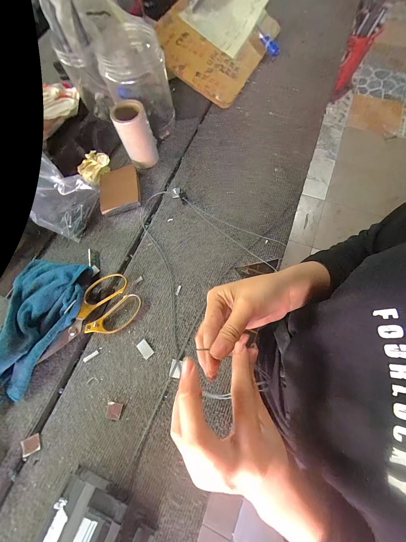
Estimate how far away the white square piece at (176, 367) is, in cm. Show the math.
Endpoints: (177, 360), (173, 378)
True span ≈ 2.9 cm
Span in pixels = sqrt((177 - 173)^2 + (378 - 360)^2) = 18 px
Focal length ≈ 220 px
Depth = focal length * true span / span in pixels = 220 * 2.9 / 18 = 35.4 cm
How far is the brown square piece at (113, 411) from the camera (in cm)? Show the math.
Endpoints: (116, 402), (112, 420)
True span ≈ 2.8 cm
Span in pixels = sqrt((116 - 112)^2 + (420 - 402)^2) = 18 px
Depth = focal length * true span / span in pixels = 220 * 2.8 / 18 = 34.2 cm
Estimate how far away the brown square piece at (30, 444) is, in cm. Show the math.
Endpoints: (38, 433), (22, 458)
True span ≈ 4.3 cm
Span in pixels = sqrt((38 - 22)^2 + (458 - 433)^2) = 30 px
Depth = focal length * true span / span in pixels = 220 * 4.3 / 30 = 31.5 cm
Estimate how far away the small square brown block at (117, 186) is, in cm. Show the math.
Endpoints: (120, 167), (120, 212)
True span ≈ 9.0 cm
Span in pixels = 212 - 167 = 45 px
Depth = focal length * true span / span in pixels = 220 * 9.0 / 45 = 44.0 cm
